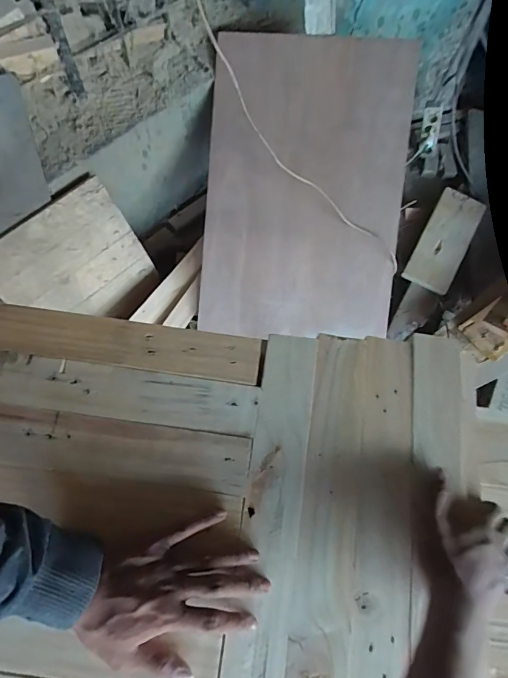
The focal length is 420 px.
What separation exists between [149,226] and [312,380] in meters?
1.13

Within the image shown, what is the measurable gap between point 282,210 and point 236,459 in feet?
3.02

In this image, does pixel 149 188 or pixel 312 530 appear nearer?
pixel 312 530

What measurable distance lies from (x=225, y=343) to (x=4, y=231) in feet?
2.74

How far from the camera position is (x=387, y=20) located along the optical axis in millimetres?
1304

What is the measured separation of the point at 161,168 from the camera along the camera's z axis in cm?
131.4

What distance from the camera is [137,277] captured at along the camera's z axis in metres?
1.31

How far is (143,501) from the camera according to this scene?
435 mm

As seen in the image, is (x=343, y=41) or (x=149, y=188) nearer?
(x=343, y=41)

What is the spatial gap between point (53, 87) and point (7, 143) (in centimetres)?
18.9

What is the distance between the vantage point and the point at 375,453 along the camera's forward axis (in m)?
0.46

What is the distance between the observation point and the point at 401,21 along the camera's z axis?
4.295 ft

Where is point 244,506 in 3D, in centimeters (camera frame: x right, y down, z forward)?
(-1.0, 17.5, 43.6)

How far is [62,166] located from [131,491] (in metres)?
0.95

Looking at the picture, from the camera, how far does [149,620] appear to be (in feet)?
1.20

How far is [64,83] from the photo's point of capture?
1040mm

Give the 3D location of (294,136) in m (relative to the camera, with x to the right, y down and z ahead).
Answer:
(0.114, -0.572, 1.174)

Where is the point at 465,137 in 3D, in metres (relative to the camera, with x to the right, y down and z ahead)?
(0.853, -0.809, 1.676)

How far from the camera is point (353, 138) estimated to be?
1165mm

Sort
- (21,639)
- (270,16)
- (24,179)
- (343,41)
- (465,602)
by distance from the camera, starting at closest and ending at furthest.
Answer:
1. (465,602)
2. (21,639)
3. (24,179)
4. (343,41)
5. (270,16)

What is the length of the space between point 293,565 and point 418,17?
1.60 meters

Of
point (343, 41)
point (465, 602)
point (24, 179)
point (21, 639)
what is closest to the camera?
point (465, 602)

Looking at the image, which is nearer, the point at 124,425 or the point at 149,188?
the point at 124,425
